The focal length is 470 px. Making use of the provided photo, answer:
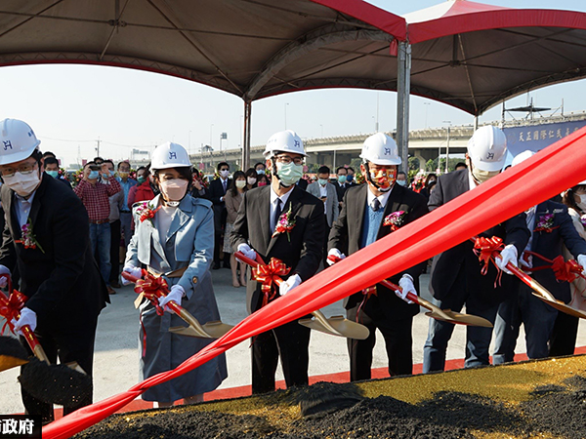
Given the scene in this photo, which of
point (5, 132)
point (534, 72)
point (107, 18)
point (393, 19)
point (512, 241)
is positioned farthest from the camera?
point (534, 72)

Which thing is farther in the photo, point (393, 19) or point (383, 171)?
point (393, 19)

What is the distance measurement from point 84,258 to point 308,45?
322 inches

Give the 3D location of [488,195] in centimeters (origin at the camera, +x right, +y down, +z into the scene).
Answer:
(51, -6, 126)

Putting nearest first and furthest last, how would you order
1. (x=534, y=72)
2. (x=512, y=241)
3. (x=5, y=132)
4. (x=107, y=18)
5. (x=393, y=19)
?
(x=5, y=132)
(x=512, y=241)
(x=393, y=19)
(x=107, y=18)
(x=534, y=72)

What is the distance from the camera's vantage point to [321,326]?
252 cm

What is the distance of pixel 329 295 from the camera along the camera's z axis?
1372 millimetres

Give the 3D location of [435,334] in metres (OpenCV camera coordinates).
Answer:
(0.97, 0.78, 3.25)

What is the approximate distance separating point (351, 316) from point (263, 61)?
9.74 meters

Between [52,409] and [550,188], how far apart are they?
99.6 inches

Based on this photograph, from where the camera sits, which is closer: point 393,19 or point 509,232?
point 509,232

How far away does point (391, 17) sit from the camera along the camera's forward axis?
758cm

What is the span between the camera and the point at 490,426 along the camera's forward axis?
5.49 ft

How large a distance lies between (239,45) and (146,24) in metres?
2.09

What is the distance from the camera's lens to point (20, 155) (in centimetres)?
233

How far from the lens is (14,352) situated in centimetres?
168

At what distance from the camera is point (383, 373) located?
3.96m

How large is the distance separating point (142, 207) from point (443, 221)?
6.85 ft

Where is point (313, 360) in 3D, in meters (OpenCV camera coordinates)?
(0.18, 1.30, 4.37)

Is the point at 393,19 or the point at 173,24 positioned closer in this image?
the point at 393,19

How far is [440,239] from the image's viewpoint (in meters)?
1.28

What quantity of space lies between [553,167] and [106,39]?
426 inches

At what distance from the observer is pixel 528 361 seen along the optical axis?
2431mm
